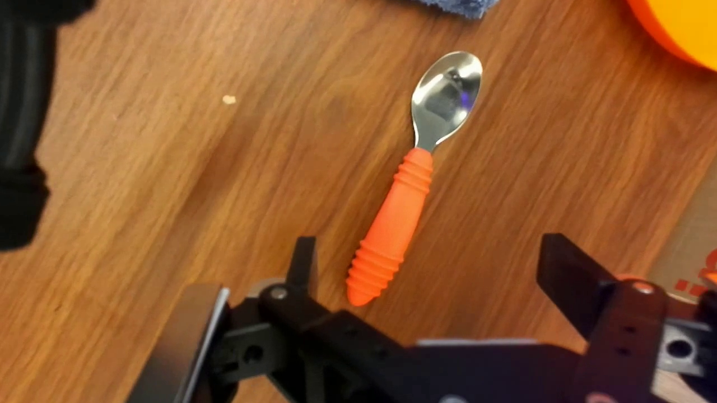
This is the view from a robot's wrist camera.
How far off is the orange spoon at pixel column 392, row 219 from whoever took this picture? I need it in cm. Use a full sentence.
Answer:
The orange spoon at pixel column 392, row 219 sits 20.1 centimetres from the camera.
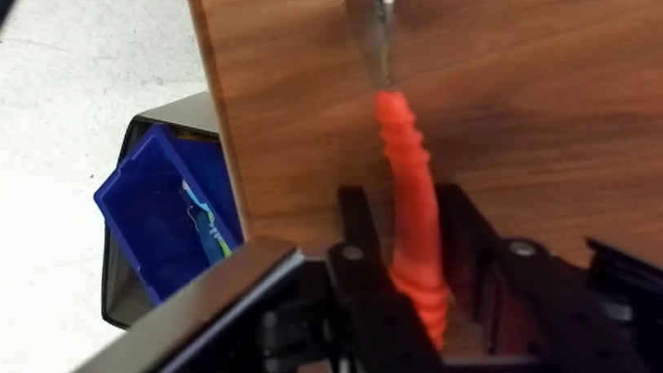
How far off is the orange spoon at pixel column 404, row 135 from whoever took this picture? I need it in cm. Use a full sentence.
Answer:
The orange spoon at pixel column 404, row 135 sits 16.6 centimetres from the camera.
